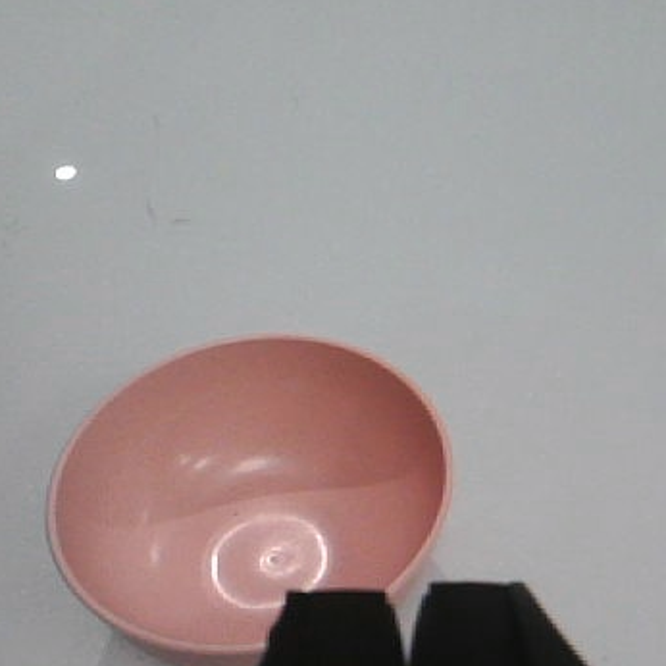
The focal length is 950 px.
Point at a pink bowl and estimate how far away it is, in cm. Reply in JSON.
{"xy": [256, 470], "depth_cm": 37.2}
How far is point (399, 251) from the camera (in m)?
0.496
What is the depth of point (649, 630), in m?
0.340
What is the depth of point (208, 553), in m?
0.352
